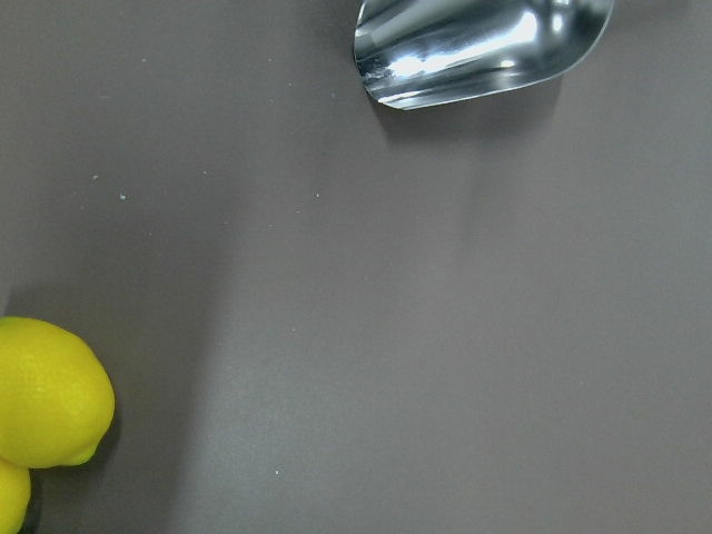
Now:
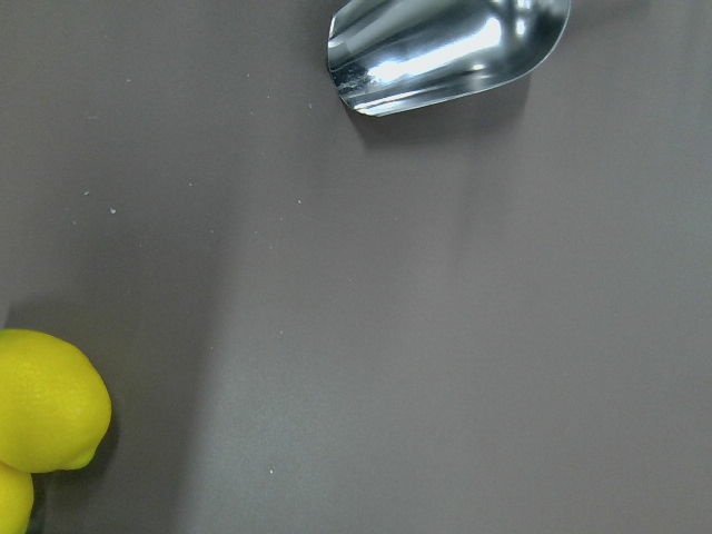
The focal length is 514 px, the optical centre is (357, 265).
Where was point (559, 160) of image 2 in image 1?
[586, 164]
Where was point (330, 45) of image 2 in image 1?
[358, 33]
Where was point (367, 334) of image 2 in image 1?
[381, 335]
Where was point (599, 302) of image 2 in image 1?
[619, 311]
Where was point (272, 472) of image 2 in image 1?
[277, 473]
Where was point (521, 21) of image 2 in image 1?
[558, 17]
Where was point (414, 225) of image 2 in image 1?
[435, 224]
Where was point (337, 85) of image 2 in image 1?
[362, 75]
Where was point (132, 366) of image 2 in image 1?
[137, 359]
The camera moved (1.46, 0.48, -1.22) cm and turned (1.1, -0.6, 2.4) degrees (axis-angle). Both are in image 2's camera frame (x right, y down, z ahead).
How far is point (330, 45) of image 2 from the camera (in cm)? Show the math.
Match in image 1: (358, 33)
Lens distortion: small
With the camera's turn undone = (358, 33) rotated by (-1.1, 0.6, -2.4) degrees = (354, 45)
Parallax in x = 354 − 330 = 24 px
Pixels from centre = 354 − 357 = -3 px
Depth = (focal length × move right − pixels from centre × move ahead) ÷ parallax = (514 × 1.46 − (-3) × (-1.22)) ÷ 24 = (750.44 − 3.66) ÷ 24 = 746.78 ÷ 24 = 31.1 cm
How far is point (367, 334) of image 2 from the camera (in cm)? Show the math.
Match in image 1: (381, 335)
Lens distortion: small
With the camera's turn undone = (381, 335) rotated by (-1.1, 0.6, -2.4) degrees = (390, 344)
Parallax in x = 390 − 367 = 23 px
Pixels from centre = 390 − 357 = 33 px
Depth = (focal length × move right − pixels from centre × move ahead) ÷ parallax = (514 × 1.46 − 33 × (-1.22)) ÷ 23 = (750.44 − (-40.26)) ÷ 23 = 790.7 ÷ 23 = 34.4 cm
